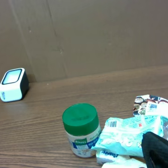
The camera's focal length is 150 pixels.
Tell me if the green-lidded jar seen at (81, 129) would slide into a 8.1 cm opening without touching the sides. Yes
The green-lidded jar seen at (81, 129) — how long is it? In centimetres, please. Best guess, 10 cm.
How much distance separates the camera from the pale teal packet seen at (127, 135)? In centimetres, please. The camera is 24 cm from the pale teal packet seen at (127, 135).
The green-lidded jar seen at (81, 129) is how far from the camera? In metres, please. Close to 0.25 m.
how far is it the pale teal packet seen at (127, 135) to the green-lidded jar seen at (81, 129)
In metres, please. Roughly 0.07 m in a straight line.
